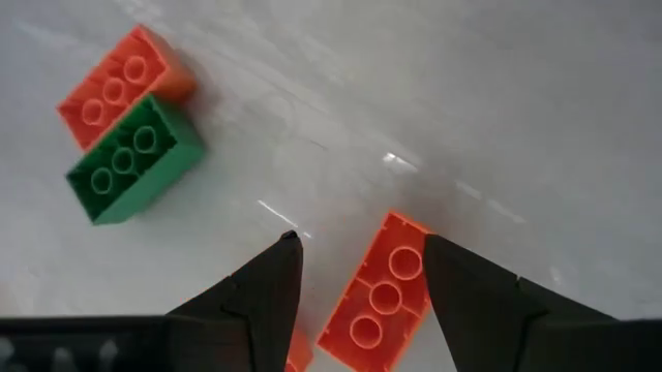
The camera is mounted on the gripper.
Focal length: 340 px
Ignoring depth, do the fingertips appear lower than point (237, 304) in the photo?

No.

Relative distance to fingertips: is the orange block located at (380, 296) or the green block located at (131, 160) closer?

The orange block.

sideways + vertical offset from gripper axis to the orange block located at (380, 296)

Right 0.7 cm and down 2.7 cm.

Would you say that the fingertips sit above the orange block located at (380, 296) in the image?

Yes.

